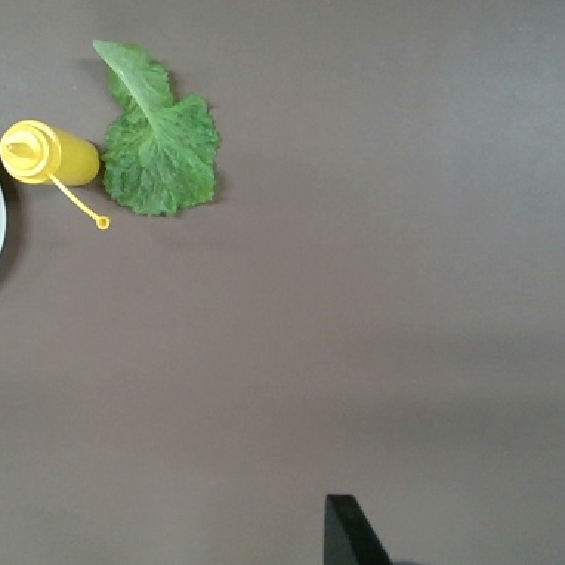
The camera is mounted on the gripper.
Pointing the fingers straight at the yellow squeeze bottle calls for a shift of 106 millimetres to the left and 138 millimetres up.
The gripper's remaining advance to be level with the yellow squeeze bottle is 282 millimetres.
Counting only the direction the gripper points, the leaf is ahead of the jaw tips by 404 millimetres.
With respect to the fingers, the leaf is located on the left.
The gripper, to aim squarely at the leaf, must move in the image up.
